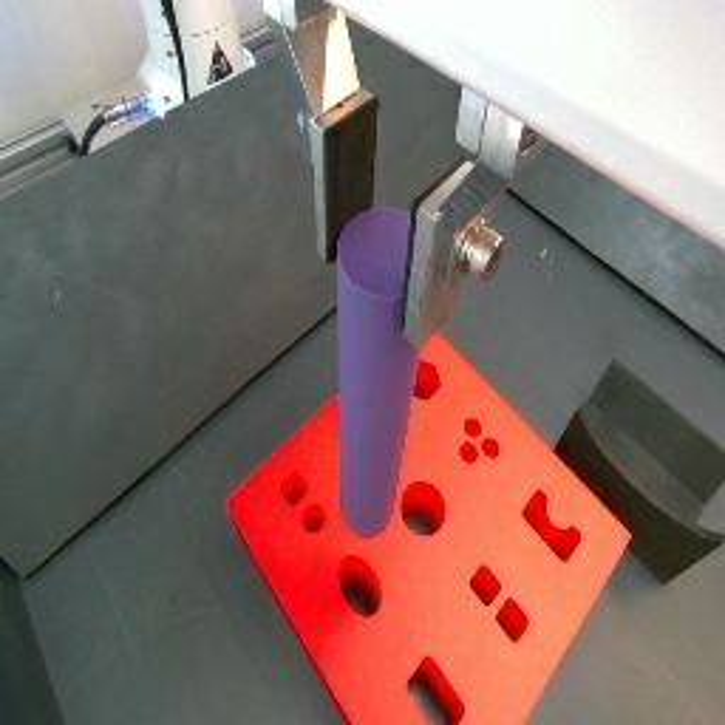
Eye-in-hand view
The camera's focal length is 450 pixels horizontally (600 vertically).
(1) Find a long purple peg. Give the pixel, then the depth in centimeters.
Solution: (369, 383), 17.6 cm
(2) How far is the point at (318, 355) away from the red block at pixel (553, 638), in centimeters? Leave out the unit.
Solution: 29.1
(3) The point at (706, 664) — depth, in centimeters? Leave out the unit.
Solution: 34.7
